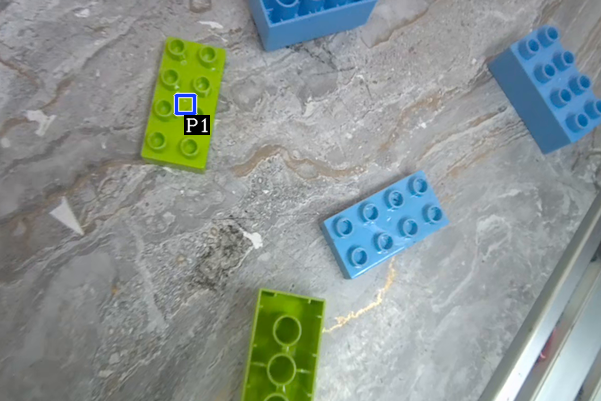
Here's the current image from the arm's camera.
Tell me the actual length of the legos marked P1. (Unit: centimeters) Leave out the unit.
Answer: 6.4
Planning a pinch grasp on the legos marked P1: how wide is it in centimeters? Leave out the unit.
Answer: 3.1
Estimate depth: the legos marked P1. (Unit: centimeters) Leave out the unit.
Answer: 18.4
